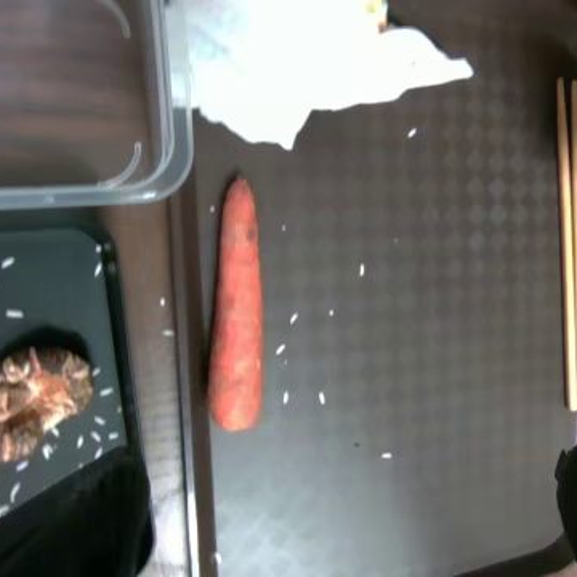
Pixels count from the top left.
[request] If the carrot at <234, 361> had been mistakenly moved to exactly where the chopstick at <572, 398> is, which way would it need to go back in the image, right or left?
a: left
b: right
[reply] a
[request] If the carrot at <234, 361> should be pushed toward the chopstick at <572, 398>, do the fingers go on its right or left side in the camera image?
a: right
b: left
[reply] b
